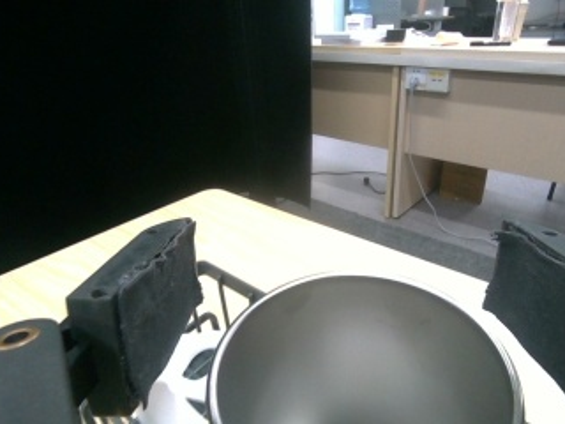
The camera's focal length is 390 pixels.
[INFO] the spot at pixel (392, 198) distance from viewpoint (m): 1.70
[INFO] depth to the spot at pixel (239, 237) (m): 0.47
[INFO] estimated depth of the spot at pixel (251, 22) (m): 1.29
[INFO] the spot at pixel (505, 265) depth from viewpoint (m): 0.09
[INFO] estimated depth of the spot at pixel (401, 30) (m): 1.64
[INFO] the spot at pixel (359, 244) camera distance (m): 0.44
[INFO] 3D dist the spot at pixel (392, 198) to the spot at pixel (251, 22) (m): 0.93
